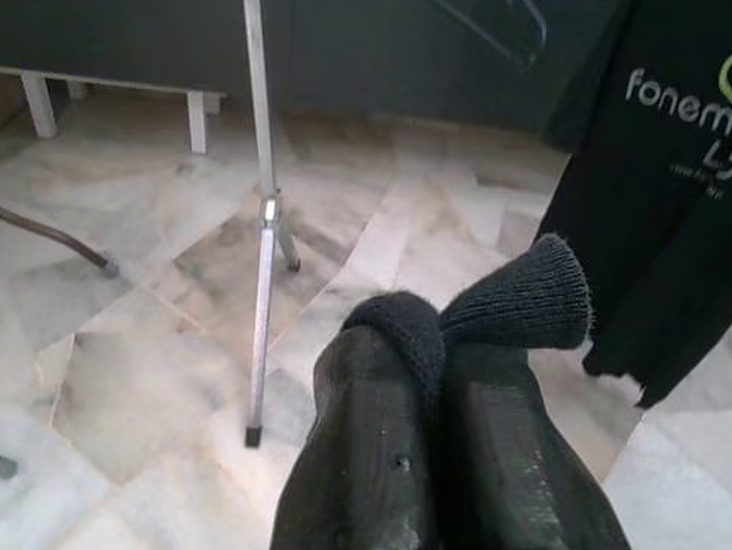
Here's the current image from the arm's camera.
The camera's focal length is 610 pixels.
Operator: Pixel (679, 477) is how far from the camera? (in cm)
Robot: around 101.4 cm
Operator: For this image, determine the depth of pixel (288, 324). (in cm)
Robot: around 117.6 cm
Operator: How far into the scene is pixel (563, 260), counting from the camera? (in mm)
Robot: around 91 mm
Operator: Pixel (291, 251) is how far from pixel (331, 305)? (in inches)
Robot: around 5.7 in
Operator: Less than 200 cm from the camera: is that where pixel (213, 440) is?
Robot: yes
